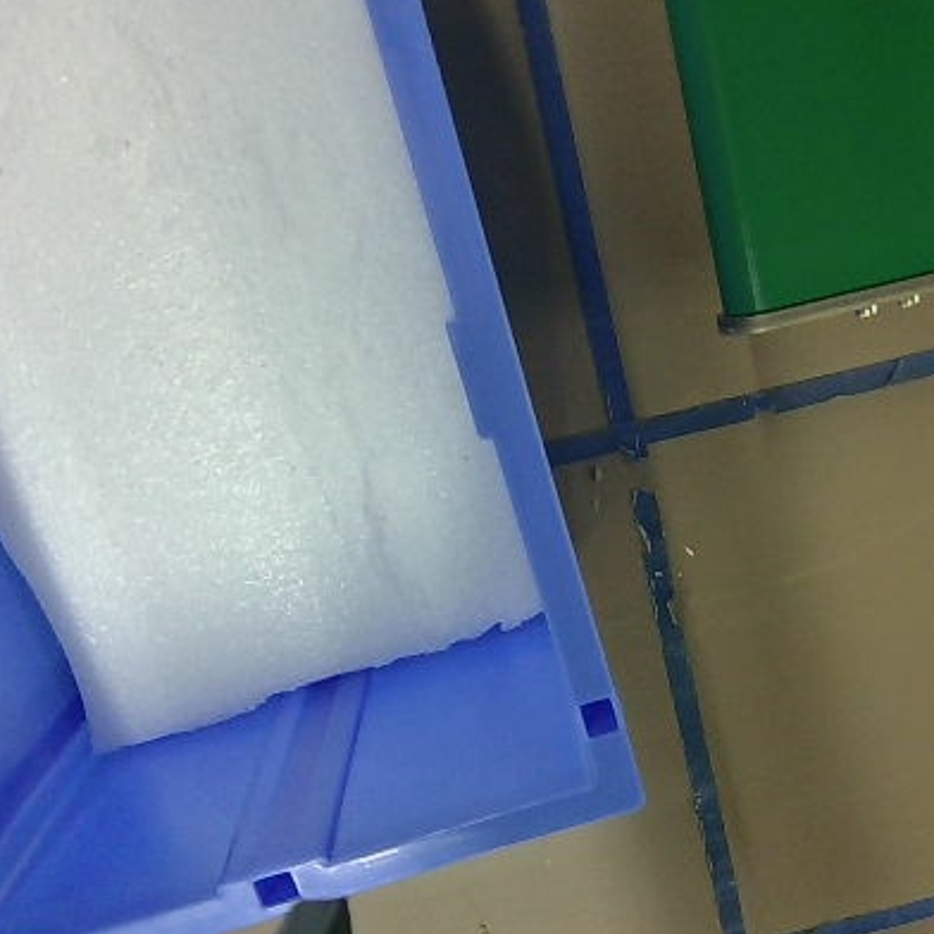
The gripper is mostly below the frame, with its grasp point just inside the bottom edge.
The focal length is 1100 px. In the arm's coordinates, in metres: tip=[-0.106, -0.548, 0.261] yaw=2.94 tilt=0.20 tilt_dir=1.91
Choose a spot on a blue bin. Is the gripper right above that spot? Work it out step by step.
Blue bin: pixel (13, 858)
Where the gripper would land: (590, 610)
Gap right in the image ≈ -0.169 m
Gap up in the image ≈ -0.085 m
Image right, in the arm's axes = (cos(yaw), sin(yaw)) = (cos(2.94), sin(2.94)) = (-0.980, 0.200)
Image up, in the arm's axes = (-sin(yaw), cos(yaw)) = (-0.200, -0.980)
Move = gap right × image right + gap up × image up = -0.169 × (-0.980, 0.200) + (-0.085) × (-0.200, -0.980) = (0.183, 0.049) m
Target = tip + move = (-0.106, -0.548) + (0.183, 0.049) = (0.077, -0.499) m
Length of the move = √(0.183² + 0.049²) = 0.189 m
Lined up (within 0.02 m)? 0.189 ≥ 0.02, so no
